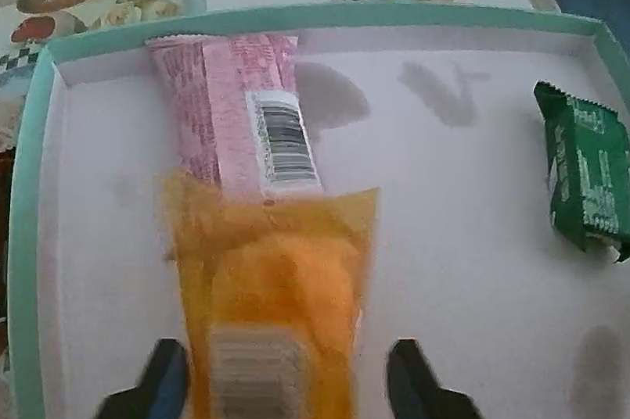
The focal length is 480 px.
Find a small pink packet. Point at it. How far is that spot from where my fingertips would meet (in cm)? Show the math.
Where the fingertips would meet: at (282, 353), depth ≈ 13.1 cm
Small pink packet: at (231, 91), depth ≈ 16.4 cm
Ahead = object depth − fingertip depth = 16.4 − 13.1 = 3.3 cm
Right of the fingertips ≈ -1.8 cm
Down from the fingertips ≈ -8.3 cm
Distance = √(ahead² + right² + down²) = √(3.3² + (-1.8)² + (-8.3)²) = 9.1 cm
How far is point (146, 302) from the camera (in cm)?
17.4
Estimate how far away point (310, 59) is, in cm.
21.6
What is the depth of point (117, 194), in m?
0.19
